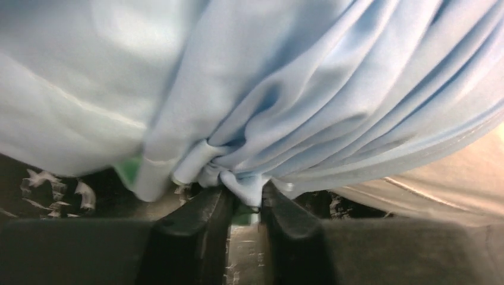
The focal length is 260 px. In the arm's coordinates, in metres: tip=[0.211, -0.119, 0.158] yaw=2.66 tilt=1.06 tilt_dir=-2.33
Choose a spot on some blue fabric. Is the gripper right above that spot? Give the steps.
Blue fabric: pixel (308, 94)
Where the gripper would land: (243, 175)
Offset right in the image: about -0.005 m (measured parallel to the ground, though from here the point appears right of the landing spot)
Offset up in the image: about 0.029 m
Image right, in the arm's axes = (cos(yaw), sin(yaw)) = (cos(2.66), sin(2.66)) = (-0.886, 0.463)
Image up, in the arm's axes = (-sin(yaw), cos(yaw)) = (-0.463, -0.886)
Move = offset right * image right + offset up * image up = -0.005 * (-0.886, 0.463) + 0.029 * (-0.463, -0.886) = (-0.009, -0.028) m
Goal = tip + move = (0.211, -0.119) + (-0.009, -0.028) = (0.202, -0.147) m
Distance to move = sqrt((-0.009)^2 + (-0.028)^2) = 0.029 m
Lined up (within 0.02 m)? 0.029 >= 0.02, so no
